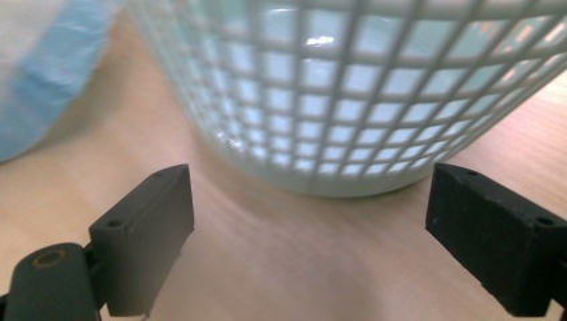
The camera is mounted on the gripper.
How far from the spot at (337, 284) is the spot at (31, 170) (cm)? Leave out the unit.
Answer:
16.8
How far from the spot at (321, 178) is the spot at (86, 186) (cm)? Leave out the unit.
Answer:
12.1
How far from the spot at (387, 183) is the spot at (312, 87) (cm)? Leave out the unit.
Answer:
7.1
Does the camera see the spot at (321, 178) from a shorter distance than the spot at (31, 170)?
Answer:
yes
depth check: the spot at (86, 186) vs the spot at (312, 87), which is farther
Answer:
spot at (86, 186)
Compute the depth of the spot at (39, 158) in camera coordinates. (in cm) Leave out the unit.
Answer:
15.8
